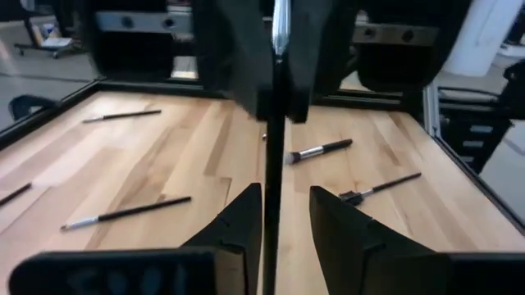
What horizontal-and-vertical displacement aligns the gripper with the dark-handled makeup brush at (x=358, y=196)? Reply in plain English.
Adjust 114 mm right and 124 mm down.
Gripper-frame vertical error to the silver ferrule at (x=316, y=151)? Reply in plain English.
The gripper should go 95 mm down.
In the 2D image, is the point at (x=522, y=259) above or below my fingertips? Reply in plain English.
The point at (x=522, y=259) appears below the fingertips in the 2D image.
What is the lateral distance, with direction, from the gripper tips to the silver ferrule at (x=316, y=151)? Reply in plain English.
About 73 mm right, I think.
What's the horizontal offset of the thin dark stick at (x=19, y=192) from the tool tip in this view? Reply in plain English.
Maybe 321 mm left.
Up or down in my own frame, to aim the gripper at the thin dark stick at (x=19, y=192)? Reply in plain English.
Move down.
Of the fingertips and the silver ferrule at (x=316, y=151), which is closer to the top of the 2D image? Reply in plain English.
The silver ferrule at (x=316, y=151) is closer to the top edge than the fingertips.
